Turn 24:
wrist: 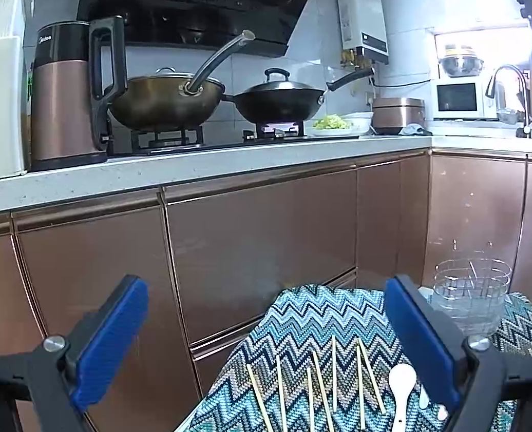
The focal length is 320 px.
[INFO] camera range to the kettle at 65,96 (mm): 412
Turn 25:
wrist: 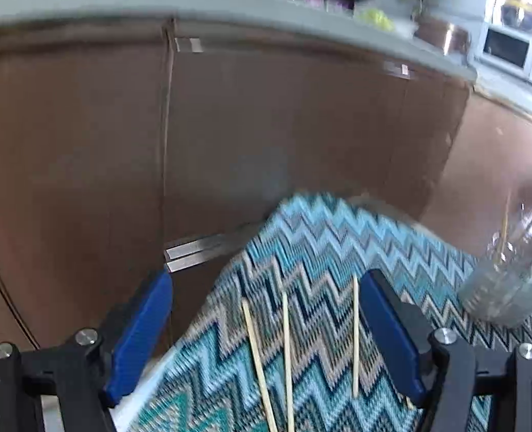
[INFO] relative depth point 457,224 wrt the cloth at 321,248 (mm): 687
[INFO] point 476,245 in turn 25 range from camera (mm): 1121
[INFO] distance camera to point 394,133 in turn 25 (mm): 716
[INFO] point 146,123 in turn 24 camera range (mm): 708
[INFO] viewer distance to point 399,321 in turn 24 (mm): 105
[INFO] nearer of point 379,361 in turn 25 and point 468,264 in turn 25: point 379,361 in turn 25
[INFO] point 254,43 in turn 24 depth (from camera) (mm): 1155
